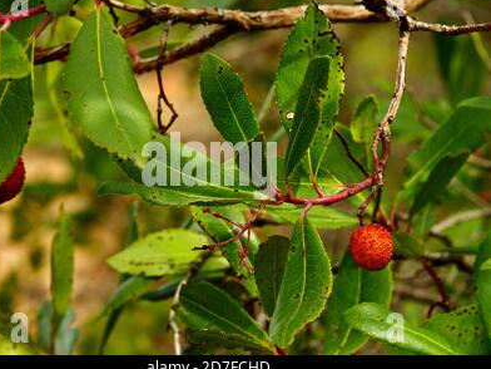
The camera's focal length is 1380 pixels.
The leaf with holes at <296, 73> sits 20.7 inches from the camera.
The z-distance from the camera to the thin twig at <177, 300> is 24.2 inches.
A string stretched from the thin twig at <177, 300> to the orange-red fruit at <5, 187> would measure 4.4 inches.
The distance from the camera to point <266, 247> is 20.6 inches.
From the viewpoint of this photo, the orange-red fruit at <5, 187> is 21.2 inches away.
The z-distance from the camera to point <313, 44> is 20.4 inches.
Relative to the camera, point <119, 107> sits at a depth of 19.4 inches.
